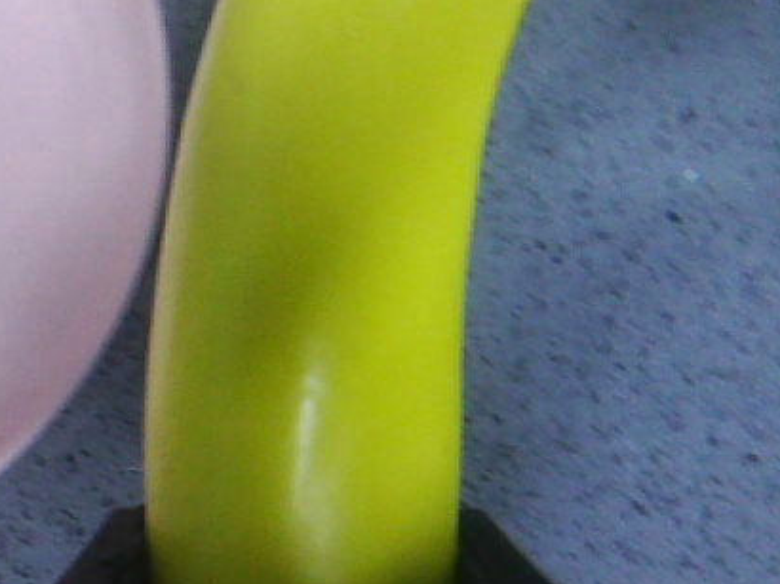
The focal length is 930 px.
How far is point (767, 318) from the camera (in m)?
0.22
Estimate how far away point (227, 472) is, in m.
0.10
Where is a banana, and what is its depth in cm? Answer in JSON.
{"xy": [305, 362], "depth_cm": 9.8}
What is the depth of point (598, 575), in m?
0.22
